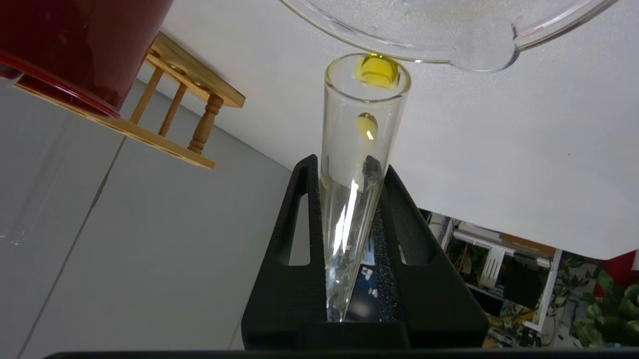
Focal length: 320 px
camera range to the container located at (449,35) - 9.5 cm.
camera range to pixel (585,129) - 17.1 cm.
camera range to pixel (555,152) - 20.7 cm.
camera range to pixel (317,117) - 32.6 cm.
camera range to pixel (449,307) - 7.0 cm.
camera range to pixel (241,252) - 72.5 cm.
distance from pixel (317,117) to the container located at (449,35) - 23.5 cm.
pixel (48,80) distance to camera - 10.0 cm.
